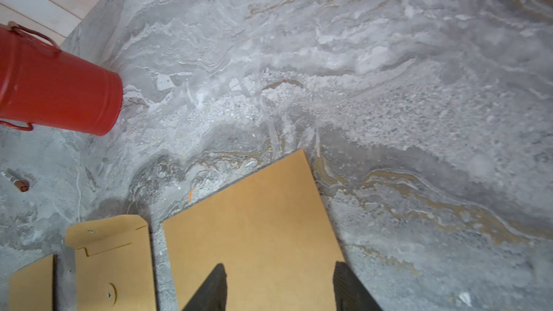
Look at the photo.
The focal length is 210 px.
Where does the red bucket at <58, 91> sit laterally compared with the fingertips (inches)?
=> 10.1 in to the left.
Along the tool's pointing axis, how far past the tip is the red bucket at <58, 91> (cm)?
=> Approximately 17.6 cm.
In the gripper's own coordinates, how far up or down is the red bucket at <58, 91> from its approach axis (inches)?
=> 1.9 in up.
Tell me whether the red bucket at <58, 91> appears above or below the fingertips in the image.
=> Above.
